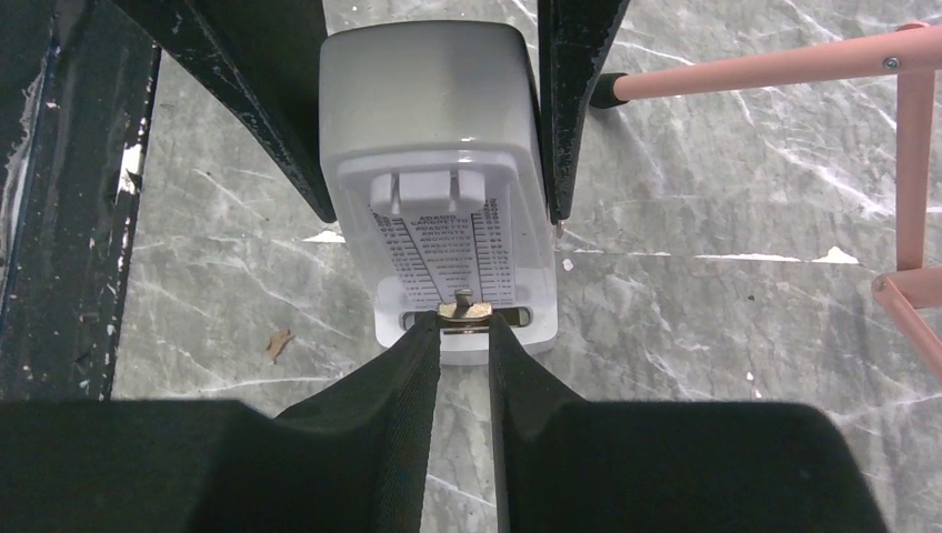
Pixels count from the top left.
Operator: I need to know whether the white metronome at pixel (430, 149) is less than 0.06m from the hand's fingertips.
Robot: No
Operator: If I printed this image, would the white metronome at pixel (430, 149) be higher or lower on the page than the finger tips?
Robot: Higher
